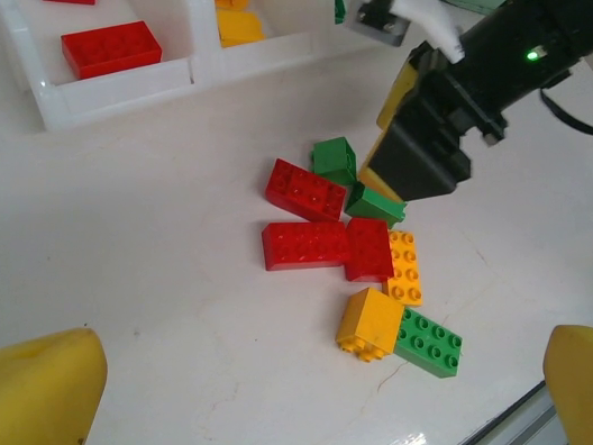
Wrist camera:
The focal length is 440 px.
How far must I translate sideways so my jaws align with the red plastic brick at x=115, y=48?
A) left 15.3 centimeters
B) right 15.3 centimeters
A)
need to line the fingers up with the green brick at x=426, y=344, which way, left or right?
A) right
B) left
A)
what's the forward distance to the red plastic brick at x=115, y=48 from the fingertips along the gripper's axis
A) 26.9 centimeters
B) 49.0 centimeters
A)
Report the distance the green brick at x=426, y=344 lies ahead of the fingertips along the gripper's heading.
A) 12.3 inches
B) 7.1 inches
B)
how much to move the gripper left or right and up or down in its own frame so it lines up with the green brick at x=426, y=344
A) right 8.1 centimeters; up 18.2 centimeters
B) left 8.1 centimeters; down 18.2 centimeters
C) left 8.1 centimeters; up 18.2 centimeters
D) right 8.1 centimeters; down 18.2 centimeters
D)
